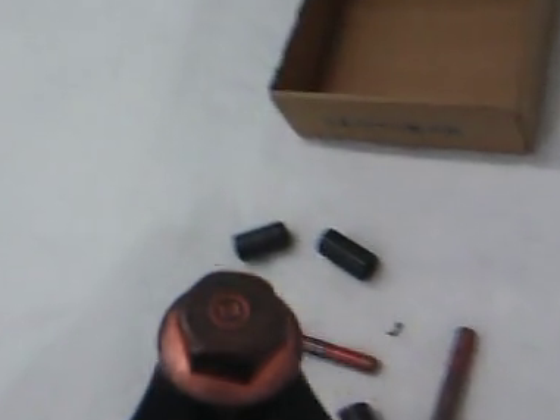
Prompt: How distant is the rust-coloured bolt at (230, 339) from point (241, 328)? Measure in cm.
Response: 0.2 cm

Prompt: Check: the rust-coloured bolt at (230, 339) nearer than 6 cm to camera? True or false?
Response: false

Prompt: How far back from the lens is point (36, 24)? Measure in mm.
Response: 608 mm

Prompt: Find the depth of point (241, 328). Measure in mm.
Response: 84 mm

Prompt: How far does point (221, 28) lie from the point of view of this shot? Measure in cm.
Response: 53.8 cm

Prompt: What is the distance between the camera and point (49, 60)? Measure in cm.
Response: 58.3 cm

